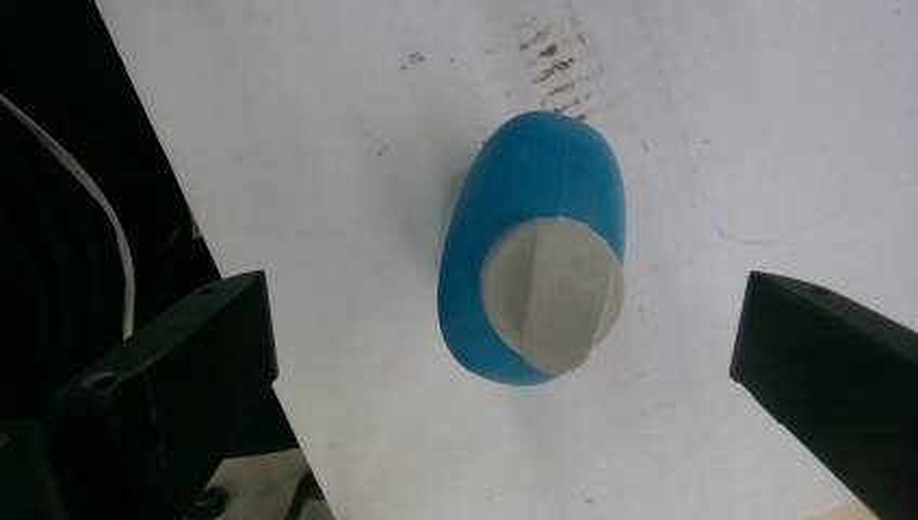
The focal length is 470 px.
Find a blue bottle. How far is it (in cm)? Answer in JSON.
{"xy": [531, 293], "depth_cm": 9.7}
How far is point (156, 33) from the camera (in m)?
0.273
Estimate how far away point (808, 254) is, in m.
0.299
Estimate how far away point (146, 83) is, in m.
0.276
